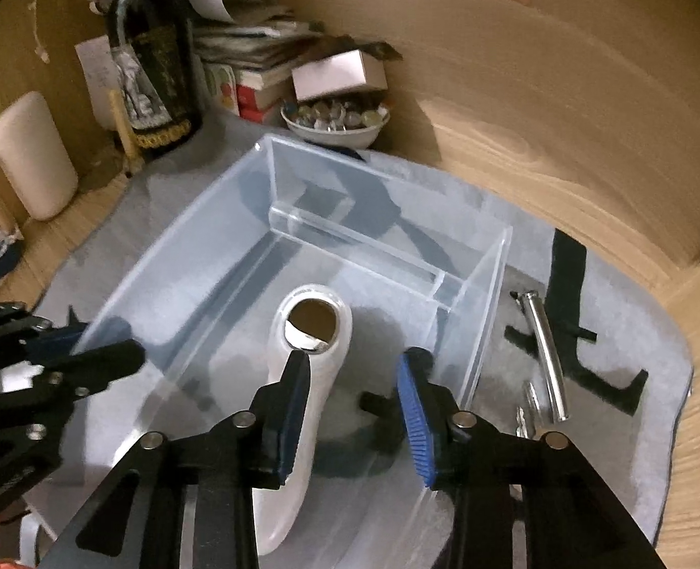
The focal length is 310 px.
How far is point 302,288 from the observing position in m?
0.168

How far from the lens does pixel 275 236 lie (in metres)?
0.234

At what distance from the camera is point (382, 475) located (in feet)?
0.497

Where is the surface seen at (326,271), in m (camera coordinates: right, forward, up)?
(-0.016, 0.221, 0.009)

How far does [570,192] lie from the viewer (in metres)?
0.272

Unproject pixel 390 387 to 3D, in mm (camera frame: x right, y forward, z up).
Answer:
(24, 181, -62)

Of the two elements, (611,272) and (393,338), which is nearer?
(393,338)

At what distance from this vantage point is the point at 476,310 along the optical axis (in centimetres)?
15.2

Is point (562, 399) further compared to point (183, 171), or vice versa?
point (183, 171)

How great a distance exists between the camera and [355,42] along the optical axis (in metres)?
0.262

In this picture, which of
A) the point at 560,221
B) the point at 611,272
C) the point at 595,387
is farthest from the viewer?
the point at 560,221

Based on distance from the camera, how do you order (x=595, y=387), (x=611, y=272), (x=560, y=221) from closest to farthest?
(x=595, y=387)
(x=611, y=272)
(x=560, y=221)

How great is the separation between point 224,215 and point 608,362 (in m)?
0.322

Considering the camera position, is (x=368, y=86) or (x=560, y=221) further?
(x=560, y=221)

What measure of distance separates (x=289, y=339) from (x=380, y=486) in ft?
0.322

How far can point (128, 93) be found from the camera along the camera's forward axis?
179 millimetres

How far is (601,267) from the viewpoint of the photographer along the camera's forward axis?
0.781 feet

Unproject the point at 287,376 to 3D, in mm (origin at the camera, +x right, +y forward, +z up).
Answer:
(-21, 98, -30)

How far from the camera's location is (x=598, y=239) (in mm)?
285

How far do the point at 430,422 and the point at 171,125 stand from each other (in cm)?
30.0

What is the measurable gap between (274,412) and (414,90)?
0.328 meters

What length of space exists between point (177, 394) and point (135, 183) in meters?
0.207

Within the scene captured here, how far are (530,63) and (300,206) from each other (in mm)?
254
